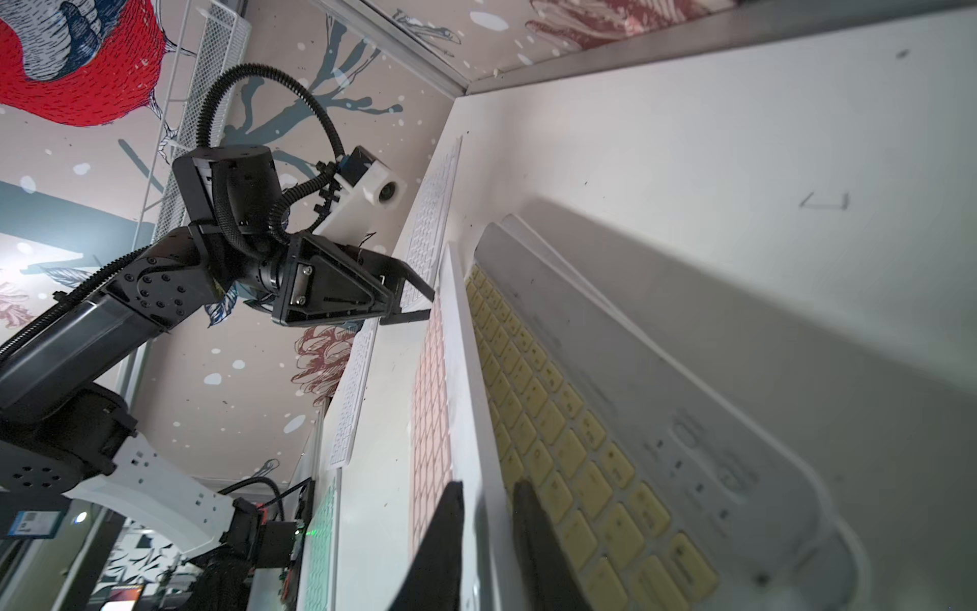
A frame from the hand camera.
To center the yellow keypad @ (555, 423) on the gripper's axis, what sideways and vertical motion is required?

The alignment correction needed for the yellow keypad @ (555, 423) in the gripper's own frame is 3.0 cm to the right and 2.6 cm down.

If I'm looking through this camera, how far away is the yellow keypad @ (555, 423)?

The yellow keypad @ (555, 423) appears at a camera distance of 15.4 cm.

